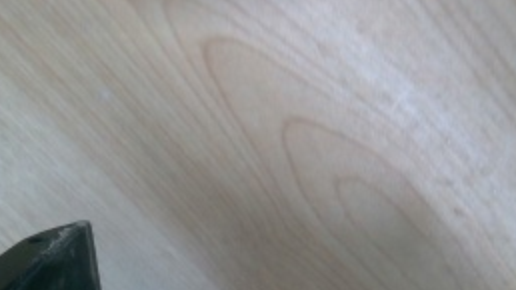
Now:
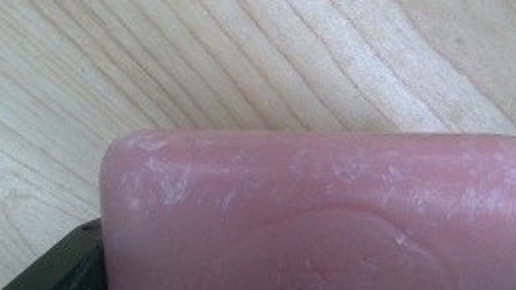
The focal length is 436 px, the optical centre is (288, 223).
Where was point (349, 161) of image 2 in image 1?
moved
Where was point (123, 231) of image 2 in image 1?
moved
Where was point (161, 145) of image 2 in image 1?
moved
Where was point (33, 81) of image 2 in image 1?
out of view
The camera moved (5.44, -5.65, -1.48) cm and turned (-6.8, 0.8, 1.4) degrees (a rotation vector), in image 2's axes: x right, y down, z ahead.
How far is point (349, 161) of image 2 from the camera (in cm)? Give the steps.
Same point in image 1: it moved, so can't triangulate
Depth by eye ≈ 6.4 cm
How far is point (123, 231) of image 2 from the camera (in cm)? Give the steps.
Same point in image 1: it moved, so can't triangulate
Depth by eye ≈ 6.7 cm
